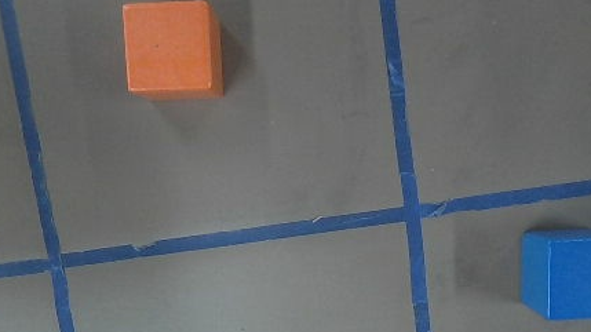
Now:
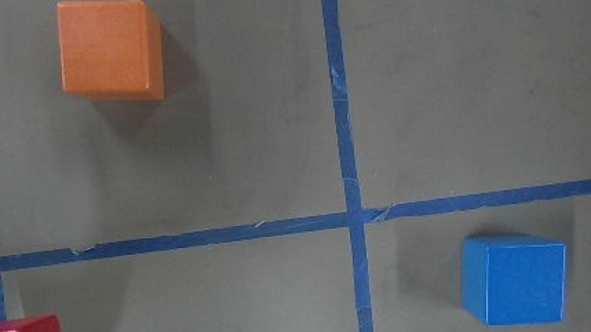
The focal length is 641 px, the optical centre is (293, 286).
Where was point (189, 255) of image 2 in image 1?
[247, 251]
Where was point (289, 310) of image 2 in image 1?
[346, 305]
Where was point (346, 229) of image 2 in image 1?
[403, 224]
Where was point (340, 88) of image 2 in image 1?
[398, 83]
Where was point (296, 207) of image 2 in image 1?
[353, 202]
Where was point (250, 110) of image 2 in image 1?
[307, 107]
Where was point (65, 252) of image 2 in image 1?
[127, 249]
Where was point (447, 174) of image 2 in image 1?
[505, 167]
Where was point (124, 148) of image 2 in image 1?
[184, 145]
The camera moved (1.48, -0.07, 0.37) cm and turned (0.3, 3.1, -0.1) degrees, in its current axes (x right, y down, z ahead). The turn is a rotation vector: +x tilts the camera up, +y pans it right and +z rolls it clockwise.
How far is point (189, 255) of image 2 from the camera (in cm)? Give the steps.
In image 1: (247, 251)
Lens distortion: small
Corrected for the turn = (247, 251) rotated by (-0.3, -3.1, 0.1) degrees = (212, 254)
Parallax in x = 212 - 189 = 23 px
Pixels from centre = 212 - 293 = -81 px
Depth = (focal length * move right - pixels from centre * move ahead) / parallax = (641 * 1.48 - (-81) * 0.37) / 23 = (948.68 - (-29.97)) / 23 = 978.65 / 23 = 42.5 cm
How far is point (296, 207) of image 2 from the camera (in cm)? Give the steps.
In image 1: (353, 202)
Lens distortion: small
Corrected for the turn = (353, 202) rotated by (-0.3, -3.1, 0.1) degrees = (318, 206)
Parallax in x = 318 - 296 = 22 px
Pixels from centre = 318 - 293 = 25 px
Depth = (focal length * move right - pixels from centre * move ahead) / parallax = (641 * 1.48 - 25 * 0.37) / 22 = (948.68 - 9.25) / 22 = 939.43 / 22 = 42.7 cm
